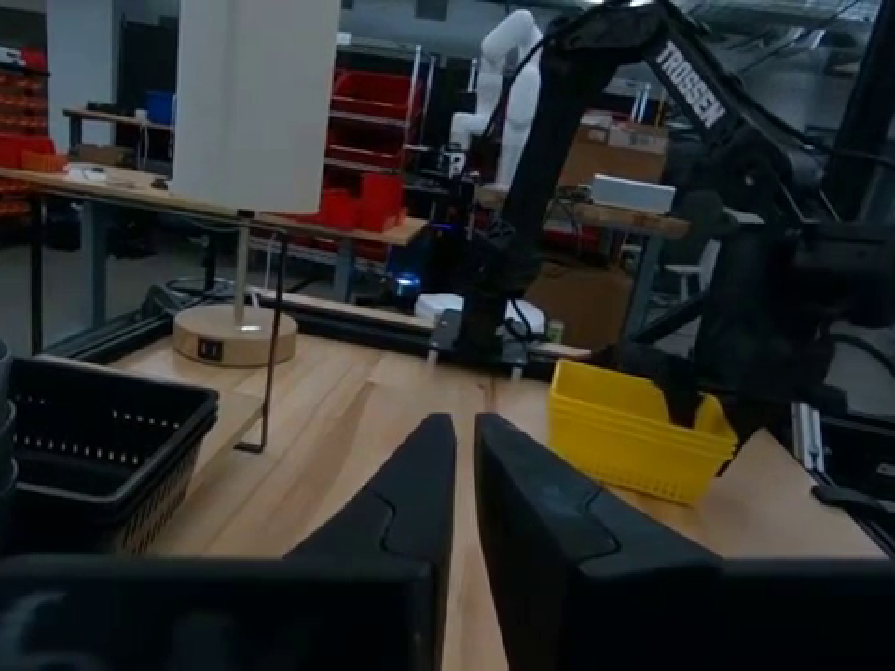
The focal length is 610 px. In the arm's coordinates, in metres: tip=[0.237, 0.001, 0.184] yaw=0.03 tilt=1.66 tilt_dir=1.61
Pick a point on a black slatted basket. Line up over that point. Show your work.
Black slatted basket: at (110, 427)
Where the gripper would land: below the picture
Offset right in the picture ~ -0.159 m
Offset up in the picture ~ 0.205 m
Picture right, in the arm's axes = (cos(yaw), sin(yaw)) = (cos(0.03), sin(0.03)) = (1.000, 0.030)
Picture up, in the arm's axes = (-sin(yaw), cos(yaw)) = (-0.030, 1.000)
Move = offset right * picture right + offset up * picture up = -0.159 * (1.000, 0.030) + 0.205 * (-0.030, 1.000) = (-0.165, 0.200) m
Target = tip + move = (0.237, 0.001) + (-0.165, 0.200) = (0.072, 0.201) m
Length of the move = sqrt((-0.165)**2 + 0.200**2) = 0.259 m
Lined up to begin with (within 0.02 m)? 0.259 >= 0.02, so no
